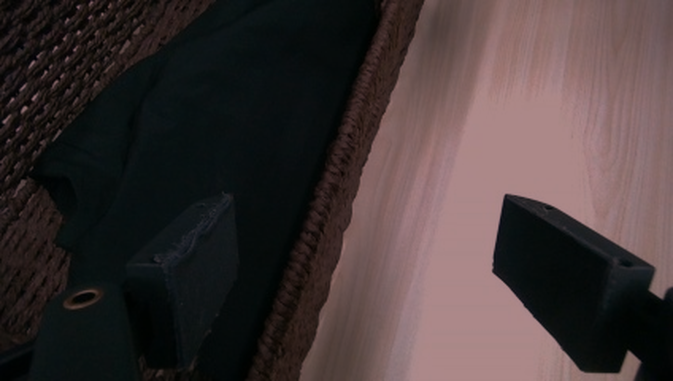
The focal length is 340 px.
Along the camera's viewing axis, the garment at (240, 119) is 9.3 in out.
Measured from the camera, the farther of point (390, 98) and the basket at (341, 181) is point (390, 98).
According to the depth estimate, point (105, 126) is 10.4 in from the camera.
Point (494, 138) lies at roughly 10.8 in from the camera.
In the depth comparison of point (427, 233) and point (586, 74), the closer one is point (427, 233).
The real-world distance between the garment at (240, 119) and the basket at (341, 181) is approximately 4.8 in.
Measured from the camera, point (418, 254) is 9.6 in away.
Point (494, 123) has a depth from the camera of 11.0 in.
